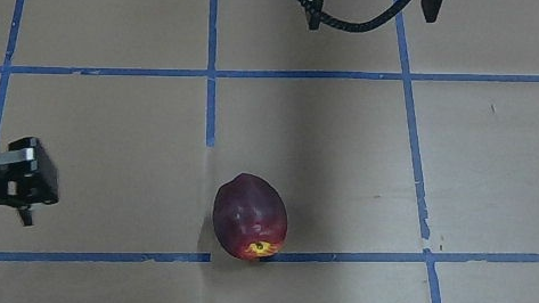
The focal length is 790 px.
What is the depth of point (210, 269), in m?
0.847
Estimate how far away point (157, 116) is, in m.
0.939
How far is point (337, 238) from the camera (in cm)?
86.7
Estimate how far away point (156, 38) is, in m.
0.994
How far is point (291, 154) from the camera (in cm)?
92.1
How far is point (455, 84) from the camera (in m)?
0.984
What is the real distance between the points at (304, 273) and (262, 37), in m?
0.317
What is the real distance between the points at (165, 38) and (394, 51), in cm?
28.8
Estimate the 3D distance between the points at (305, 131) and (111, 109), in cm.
23.2
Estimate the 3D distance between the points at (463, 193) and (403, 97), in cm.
14.1
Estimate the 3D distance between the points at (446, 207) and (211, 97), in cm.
30.4
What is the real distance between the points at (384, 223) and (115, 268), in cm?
29.7
